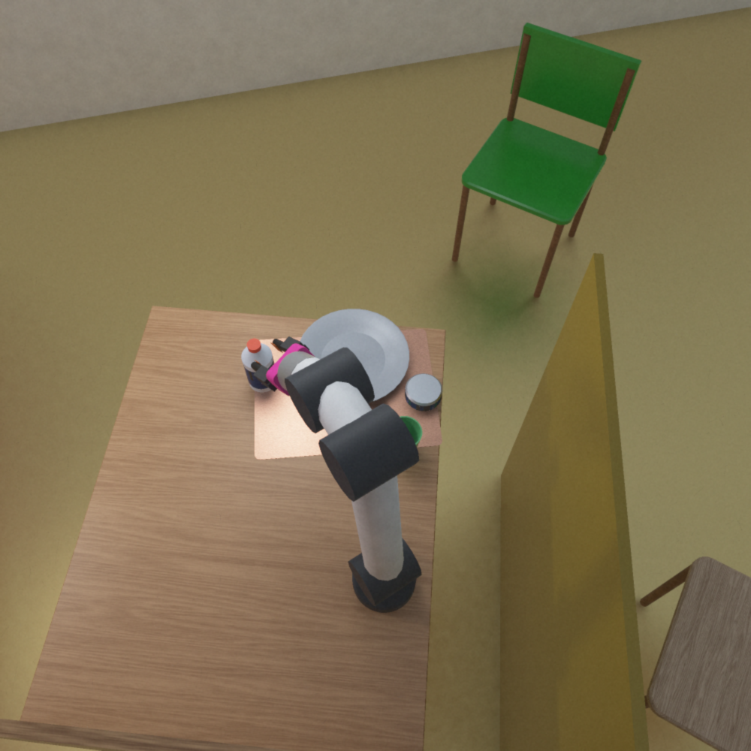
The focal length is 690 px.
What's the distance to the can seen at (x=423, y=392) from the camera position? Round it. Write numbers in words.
one hundred fifty-seven centimetres
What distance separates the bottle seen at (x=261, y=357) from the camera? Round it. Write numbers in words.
one hundred fifty-one centimetres
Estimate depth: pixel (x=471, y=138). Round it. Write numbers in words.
three hundred thirty-five centimetres
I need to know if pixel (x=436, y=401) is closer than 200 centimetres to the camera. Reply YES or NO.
YES
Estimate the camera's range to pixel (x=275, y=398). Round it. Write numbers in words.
one hundred sixty centimetres
